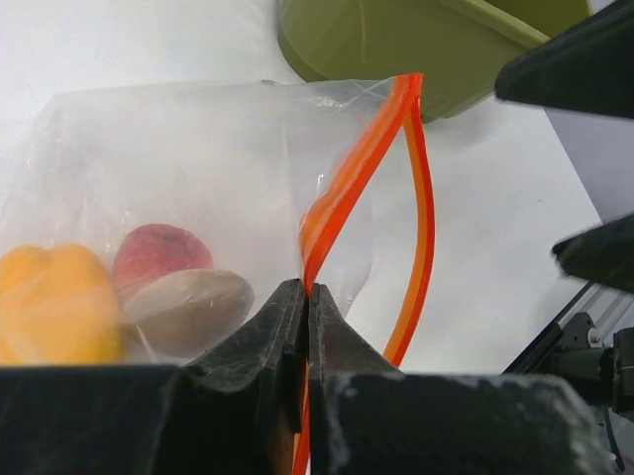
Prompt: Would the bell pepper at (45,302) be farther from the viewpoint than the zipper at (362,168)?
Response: yes

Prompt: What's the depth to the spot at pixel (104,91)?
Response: approx. 13.2 in

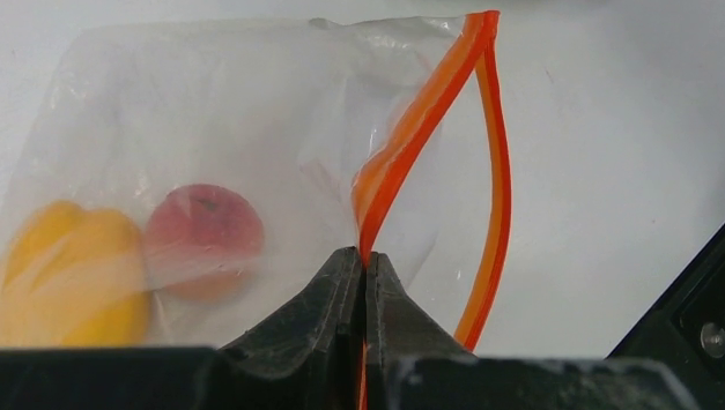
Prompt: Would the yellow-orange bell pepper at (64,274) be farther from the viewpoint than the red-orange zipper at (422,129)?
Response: yes

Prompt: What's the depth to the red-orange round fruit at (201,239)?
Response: approx. 12.0 in

